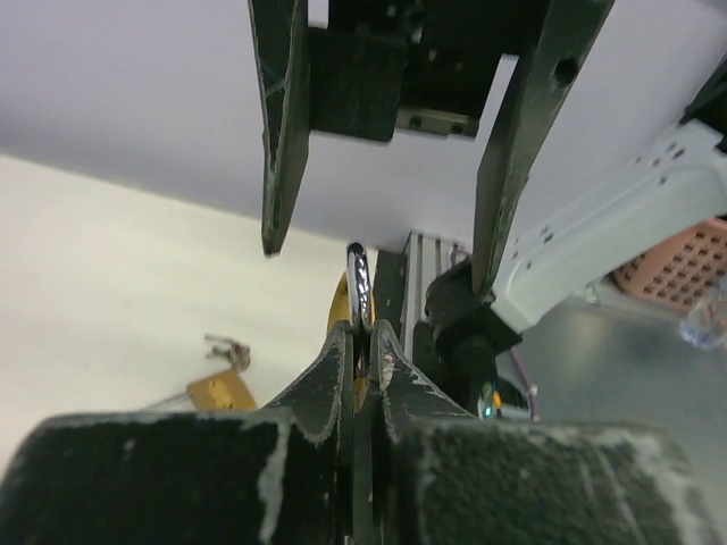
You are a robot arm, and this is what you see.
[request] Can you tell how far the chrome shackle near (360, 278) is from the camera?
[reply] approximately 13.0cm
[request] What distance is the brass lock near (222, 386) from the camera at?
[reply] approximately 40.4cm
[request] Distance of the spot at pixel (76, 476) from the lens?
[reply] approximately 3.1cm
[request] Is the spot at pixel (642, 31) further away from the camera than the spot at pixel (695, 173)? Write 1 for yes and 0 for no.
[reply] 1
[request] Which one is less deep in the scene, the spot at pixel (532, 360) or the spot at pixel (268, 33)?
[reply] the spot at pixel (268, 33)
